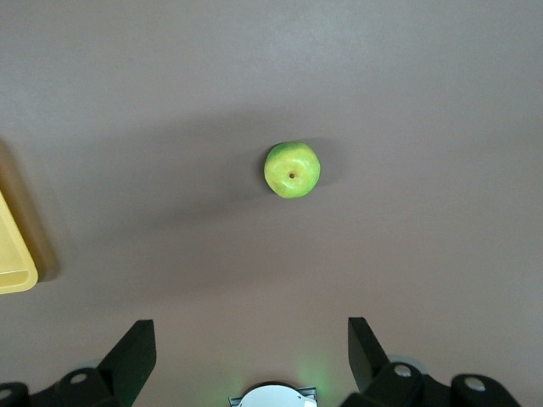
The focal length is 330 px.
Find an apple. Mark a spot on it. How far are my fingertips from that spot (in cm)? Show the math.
Where the fingertips would meet: at (251, 324), depth ≈ 16.4 cm
Apple: at (291, 170), depth ≈ 45.1 cm
Forward = object depth - fingertip depth = 45.1 - 16.4 = 28.7 cm
Right of the fingertips ≈ 3.5 cm
Down from the fingertips ≈ -10.8 cm
Distance = sqrt(forward^2 + right^2 + down^2) = sqrt(28.7^2 + 3.5^2 + (-10.8)^2) = 30.9 cm
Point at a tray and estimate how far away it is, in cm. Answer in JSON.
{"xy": [13, 254], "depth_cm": 55.5}
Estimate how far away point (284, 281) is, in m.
0.592
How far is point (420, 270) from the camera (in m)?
0.589
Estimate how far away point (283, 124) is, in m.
0.490
